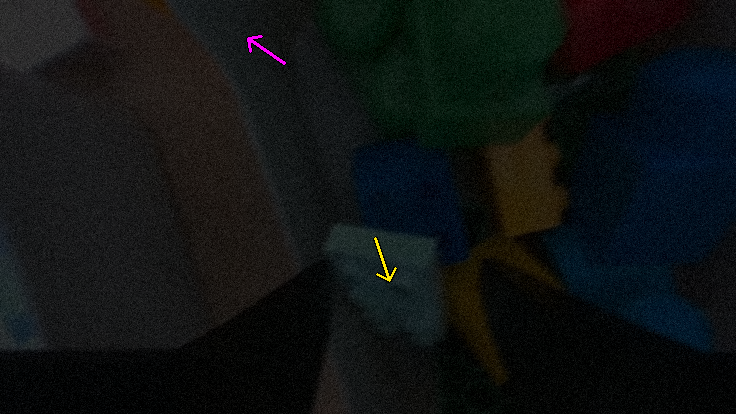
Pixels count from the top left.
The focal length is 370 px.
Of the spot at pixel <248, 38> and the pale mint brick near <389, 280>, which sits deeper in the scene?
The spot at pixel <248, 38>
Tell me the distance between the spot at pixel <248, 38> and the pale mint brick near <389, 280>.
9.5 cm
